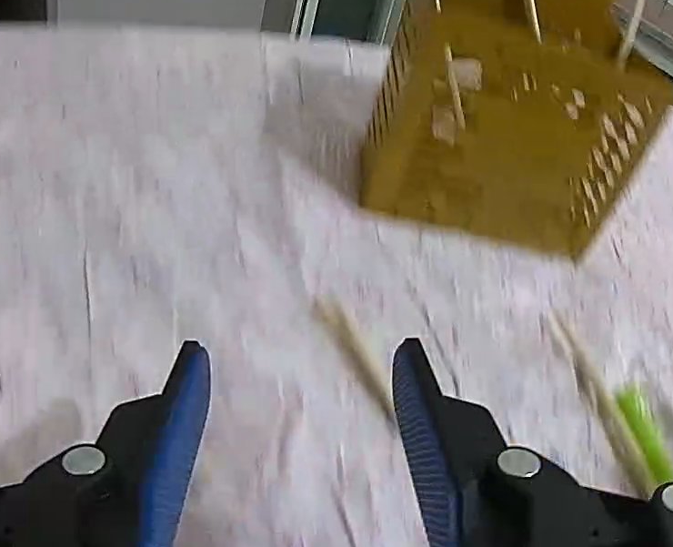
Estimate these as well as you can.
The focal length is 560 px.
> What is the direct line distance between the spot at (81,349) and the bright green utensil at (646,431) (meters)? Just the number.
0.268
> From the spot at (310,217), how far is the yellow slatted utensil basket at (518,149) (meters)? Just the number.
0.120
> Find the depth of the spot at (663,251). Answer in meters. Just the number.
0.377
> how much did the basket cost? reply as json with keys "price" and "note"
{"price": null, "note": "can't tell the price from a photo"}
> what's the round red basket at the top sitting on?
it's yellowish-brown and boxy, on a pale surface
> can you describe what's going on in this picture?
a gripper with two dark fingers is reaching over a pale, streaky surface. a mustard-coloured basket with slots sits toward the upper right, with a few thin sticks poking up around it. a couple of light wooden-looking sticks and something bright green lie on the surface nearby.
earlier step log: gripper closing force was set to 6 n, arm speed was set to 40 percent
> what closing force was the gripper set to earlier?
the gripper's closing force was set to 6 n.
